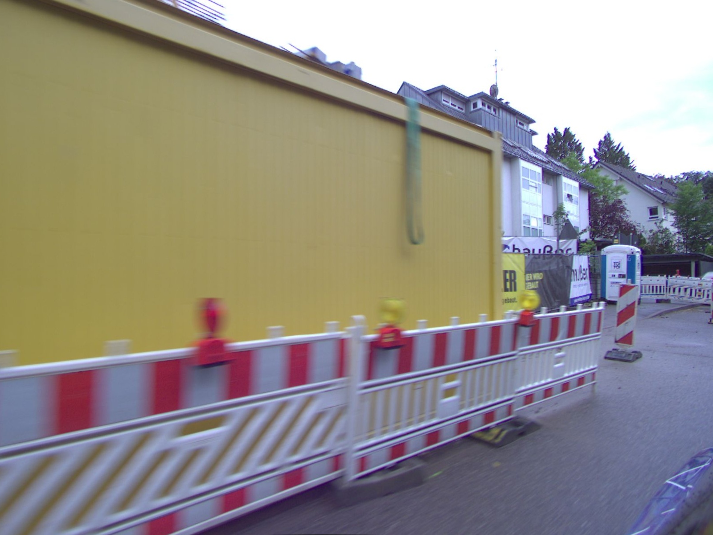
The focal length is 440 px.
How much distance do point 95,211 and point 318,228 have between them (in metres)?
1.42

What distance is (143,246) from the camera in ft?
7.41

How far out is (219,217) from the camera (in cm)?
258

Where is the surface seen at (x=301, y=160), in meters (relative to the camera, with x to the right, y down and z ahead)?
(-0.37, -0.70, 2.99)

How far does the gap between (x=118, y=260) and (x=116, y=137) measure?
1.97 feet

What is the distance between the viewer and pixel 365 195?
3407 mm

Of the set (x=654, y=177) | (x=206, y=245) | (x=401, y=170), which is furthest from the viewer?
(x=654, y=177)

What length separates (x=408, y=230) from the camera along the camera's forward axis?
3.76m

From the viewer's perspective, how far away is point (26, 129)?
1882 mm

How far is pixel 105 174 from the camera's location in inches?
83.9

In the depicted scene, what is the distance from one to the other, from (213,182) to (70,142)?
75 centimetres

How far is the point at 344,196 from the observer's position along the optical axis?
3254mm

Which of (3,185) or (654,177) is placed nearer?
(3,185)

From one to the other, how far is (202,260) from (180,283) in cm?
18

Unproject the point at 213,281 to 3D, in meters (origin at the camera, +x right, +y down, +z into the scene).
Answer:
(-0.84, 0.08, 2.54)

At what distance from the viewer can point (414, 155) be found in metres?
3.81

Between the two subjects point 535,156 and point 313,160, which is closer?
point 313,160

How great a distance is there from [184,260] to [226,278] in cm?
27

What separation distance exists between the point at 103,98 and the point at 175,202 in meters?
0.60

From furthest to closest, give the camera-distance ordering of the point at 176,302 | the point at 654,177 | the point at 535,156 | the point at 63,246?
the point at 654,177, the point at 535,156, the point at 176,302, the point at 63,246

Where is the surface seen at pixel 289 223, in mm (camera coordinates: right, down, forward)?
(-449, -286, 2922)

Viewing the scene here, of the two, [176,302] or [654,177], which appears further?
[654,177]

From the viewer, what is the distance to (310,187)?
10.0ft
